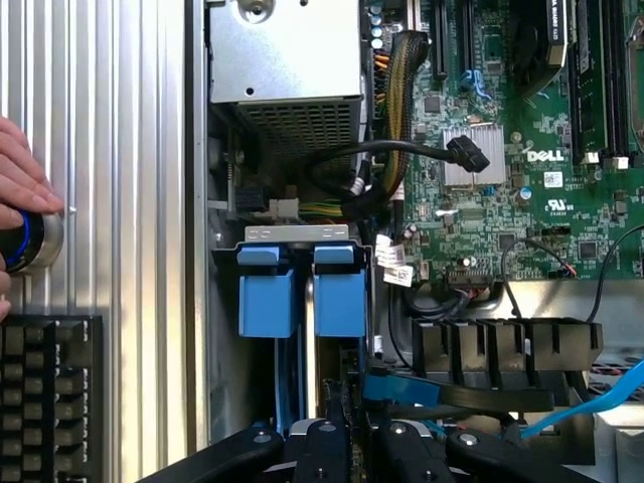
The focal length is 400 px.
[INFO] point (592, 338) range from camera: 0.22 meters.
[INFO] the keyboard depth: 0.30 meters.
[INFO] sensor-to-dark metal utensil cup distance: Not in this picture.
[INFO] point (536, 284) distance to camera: 0.31 meters.
